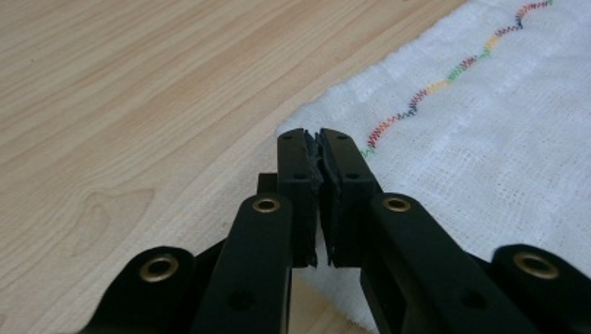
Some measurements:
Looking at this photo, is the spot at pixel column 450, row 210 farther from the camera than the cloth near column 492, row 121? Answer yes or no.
no
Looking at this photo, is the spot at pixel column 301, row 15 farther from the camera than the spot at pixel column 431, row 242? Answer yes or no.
yes
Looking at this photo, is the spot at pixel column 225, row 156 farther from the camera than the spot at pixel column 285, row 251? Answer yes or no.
yes
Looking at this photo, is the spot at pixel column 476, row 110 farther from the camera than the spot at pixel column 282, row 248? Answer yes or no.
yes
